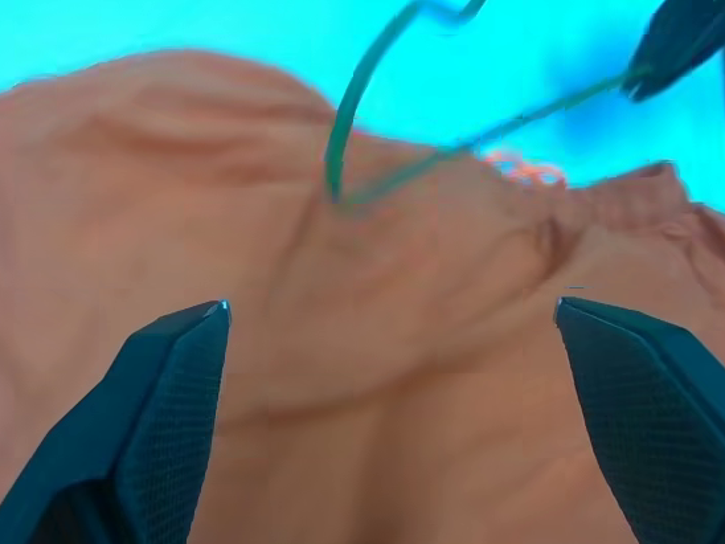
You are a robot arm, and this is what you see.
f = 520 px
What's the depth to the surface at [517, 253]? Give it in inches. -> 9.4
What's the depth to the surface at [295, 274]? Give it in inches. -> 8.3
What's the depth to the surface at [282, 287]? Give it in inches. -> 8.1
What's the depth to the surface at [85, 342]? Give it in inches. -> 7.4
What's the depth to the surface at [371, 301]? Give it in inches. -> 8.2
